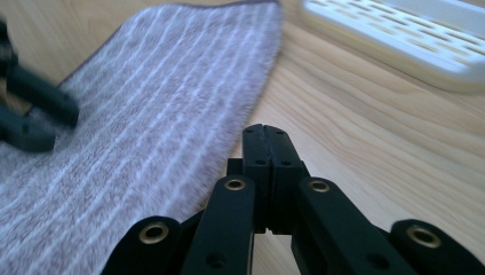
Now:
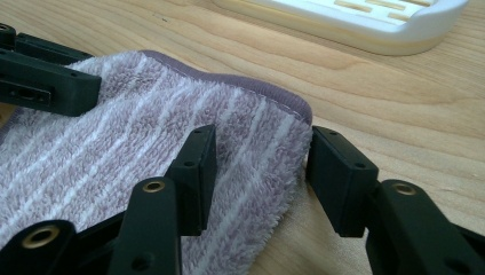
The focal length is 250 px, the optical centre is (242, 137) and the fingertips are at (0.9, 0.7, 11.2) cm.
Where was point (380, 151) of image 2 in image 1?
[423, 159]
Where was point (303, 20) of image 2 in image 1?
[378, 49]
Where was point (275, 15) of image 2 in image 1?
[354, 41]
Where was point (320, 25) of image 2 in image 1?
[392, 56]
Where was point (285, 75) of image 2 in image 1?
[354, 88]
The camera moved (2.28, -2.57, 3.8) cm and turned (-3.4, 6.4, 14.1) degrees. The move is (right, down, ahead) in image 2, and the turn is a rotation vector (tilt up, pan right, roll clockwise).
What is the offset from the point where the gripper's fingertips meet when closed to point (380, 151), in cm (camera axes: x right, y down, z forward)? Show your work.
Same point in image 1: (423, 159)
Lens distortion: small
Without the rotation = (423, 159) rotated by (3.4, -6.4, -14.1) degrees = (382, 105)
Shift in y = 105 − 151 = -46 px
Pixels from centre = 105 − 137 = -32 px
Depth = (focal length × move down − pixels from centre × move ahead) ÷ shift = (250 × (-2.57) − (-32) × 3.8) ÷ (-46) = (-642.5 − (-121.6)) ÷ (-46) = -520.9 ÷ (-46) = 11.3 cm
Right of the camera = (x − centre x) × depth ÷ focal length = (380 − 242) × 11.3 ÷ 250 = 6.2 cm
Down from the camera = (y − centre y) × depth ÷ focal length = (151 − 137) × 11.3 ÷ 250 = 0.6 cm
From the fingertips = (right, down, depth) − fingertips = (6.2, 0.6, 11.3) − (0.9, 0.7, 11.2) = (5.3, -0.1, 0.1) cm
Between the fingers? no
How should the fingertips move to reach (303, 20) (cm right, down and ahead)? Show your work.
Same point in image 1: (378, 49)
Lens distortion: small
Without the rotation = (378, 49) rotated by (3.4, -6.4, -14.1) degrees = (321, 10)
Shift in x = 321 − 303 = 18 px
Pixels from centre = 321 − 242 = 79 px
Depth = (focal length × move right − pixels from centre × move ahead) ÷ shift = (250 × 2.28 − 79 × 3.8) ÷ 18 = (570 − 300.2) ÷ 18 = 269.8 ÷ 18 = 15.0 cm
Right of the camera = (x − centre x) × depth ÷ focal length = (303 − 242) × 15.0 ÷ 250 = 3.7 cm
Down from the camera = (y − centre y) × depth ÷ focal length = (20 − 137) × 15.0 ÷ 250 = -7.0 cm
From the fingertips = (right, down, depth) − fingertips = (3.7, -7.0, 15.0) − (0.9, 0.7, 11.2) = (2.8, -7.7, 3.8) cm
Between the fingers? no
